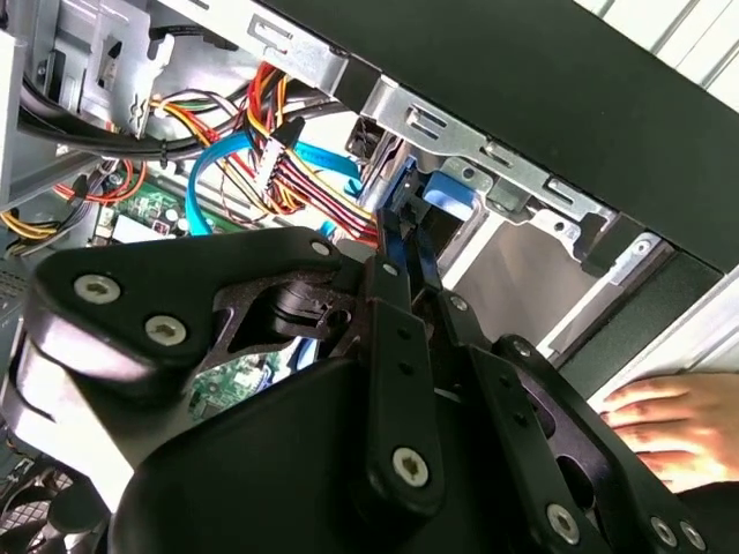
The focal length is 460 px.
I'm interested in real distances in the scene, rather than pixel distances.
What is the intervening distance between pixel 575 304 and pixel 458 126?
2.94 inches

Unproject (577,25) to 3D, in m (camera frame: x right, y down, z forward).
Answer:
(0.051, -0.060, 0.109)

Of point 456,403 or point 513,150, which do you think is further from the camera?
point 513,150

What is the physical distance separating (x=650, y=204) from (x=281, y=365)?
0.989ft

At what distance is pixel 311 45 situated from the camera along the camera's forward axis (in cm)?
11.8

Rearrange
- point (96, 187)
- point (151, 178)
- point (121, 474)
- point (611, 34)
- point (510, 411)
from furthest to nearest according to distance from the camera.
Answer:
1. point (151, 178)
2. point (96, 187)
3. point (611, 34)
4. point (510, 411)
5. point (121, 474)

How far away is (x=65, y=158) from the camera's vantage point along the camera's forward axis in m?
0.247

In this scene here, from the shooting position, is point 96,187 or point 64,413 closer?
point 64,413

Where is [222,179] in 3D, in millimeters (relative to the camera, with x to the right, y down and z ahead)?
(-98, -64, 307)

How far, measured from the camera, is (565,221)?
14.8 centimetres

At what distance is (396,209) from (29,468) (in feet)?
1.192

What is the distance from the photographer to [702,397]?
1.177ft

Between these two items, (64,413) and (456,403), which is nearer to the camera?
(64,413)

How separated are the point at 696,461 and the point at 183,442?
42.0cm

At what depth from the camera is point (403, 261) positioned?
0.131 metres

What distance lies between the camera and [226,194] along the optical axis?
0.312 meters

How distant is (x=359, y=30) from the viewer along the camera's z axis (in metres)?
0.113

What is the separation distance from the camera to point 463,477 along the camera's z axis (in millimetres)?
76

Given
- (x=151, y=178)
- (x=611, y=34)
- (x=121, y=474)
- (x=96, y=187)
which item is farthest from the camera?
(x=151, y=178)

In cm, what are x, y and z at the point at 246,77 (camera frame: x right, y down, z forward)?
(-7.4, -12.0, 27.7)

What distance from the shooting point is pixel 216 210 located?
1.043 feet

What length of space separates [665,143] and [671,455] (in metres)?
0.339

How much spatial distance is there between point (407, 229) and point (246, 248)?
72 millimetres
